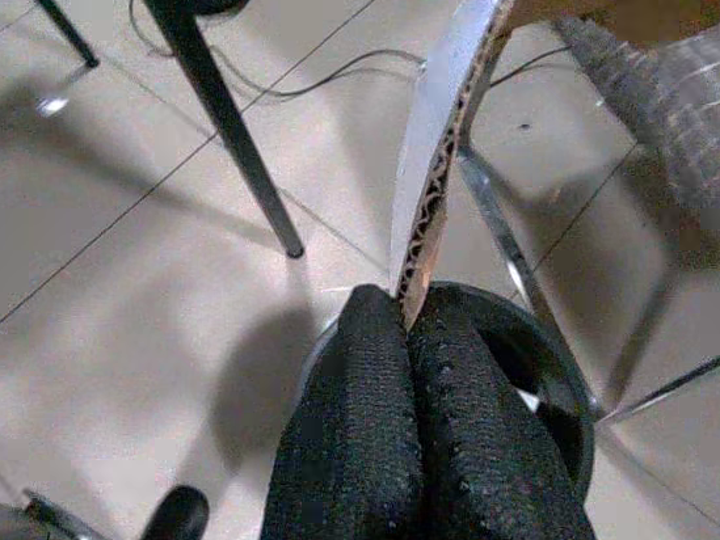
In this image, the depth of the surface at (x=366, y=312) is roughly 7.9cm.
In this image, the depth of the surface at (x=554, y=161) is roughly 80.0cm.
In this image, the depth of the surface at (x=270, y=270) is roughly 77.1cm.
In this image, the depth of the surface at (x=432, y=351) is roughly 7.2cm.
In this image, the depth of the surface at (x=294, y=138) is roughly 85.7cm.
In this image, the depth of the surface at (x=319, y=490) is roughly 5.7cm.
